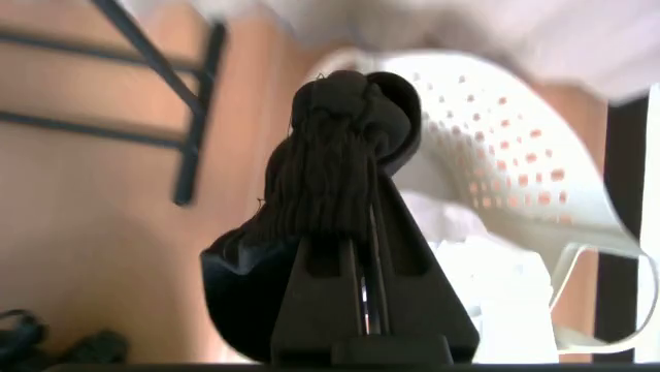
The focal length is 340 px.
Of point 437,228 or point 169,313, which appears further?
point 169,313

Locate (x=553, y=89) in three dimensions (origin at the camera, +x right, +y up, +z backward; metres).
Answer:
(0.538, 0.236, -0.799)

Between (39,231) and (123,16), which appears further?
(39,231)

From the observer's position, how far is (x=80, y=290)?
26.17 inches

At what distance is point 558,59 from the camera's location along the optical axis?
0.71 m

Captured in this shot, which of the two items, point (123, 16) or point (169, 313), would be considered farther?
point (169, 313)

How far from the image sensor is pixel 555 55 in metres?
0.70

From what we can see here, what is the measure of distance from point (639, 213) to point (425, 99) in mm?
559

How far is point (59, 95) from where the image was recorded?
698 millimetres

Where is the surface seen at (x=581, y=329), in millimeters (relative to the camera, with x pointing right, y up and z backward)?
(578, -322, -764)

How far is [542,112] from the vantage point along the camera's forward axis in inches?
18.26

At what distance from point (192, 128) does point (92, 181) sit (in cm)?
23.4

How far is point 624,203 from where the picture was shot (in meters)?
0.74

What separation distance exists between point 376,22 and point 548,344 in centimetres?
60.0

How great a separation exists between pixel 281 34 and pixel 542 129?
0.57 m

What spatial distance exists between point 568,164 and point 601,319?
0.51m

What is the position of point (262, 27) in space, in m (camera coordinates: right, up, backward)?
(-0.150, 0.364, -0.760)

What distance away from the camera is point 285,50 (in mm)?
761

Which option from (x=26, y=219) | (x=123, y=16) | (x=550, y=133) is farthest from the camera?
(x=26, y=219)

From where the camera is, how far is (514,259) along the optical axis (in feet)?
1.30

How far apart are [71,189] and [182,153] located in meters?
0.23

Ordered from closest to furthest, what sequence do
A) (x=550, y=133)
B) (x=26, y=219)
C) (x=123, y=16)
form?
(x=123, y=16) < (x=550, y=133) < (x=26, y=219)

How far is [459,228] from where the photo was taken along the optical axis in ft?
1.69
